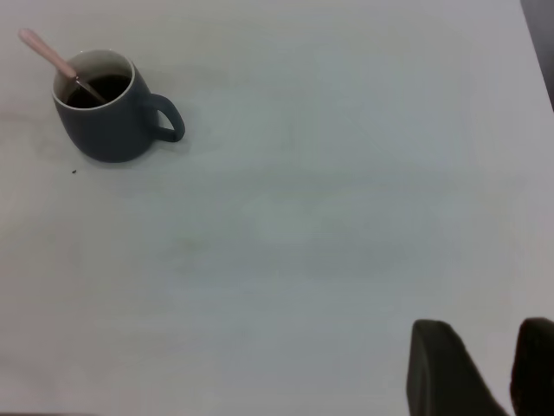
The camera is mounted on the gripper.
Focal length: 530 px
The width across the cup works out to 91 millimeters.
From the viewpoint of this photo, the cup is 512 millimeters away.
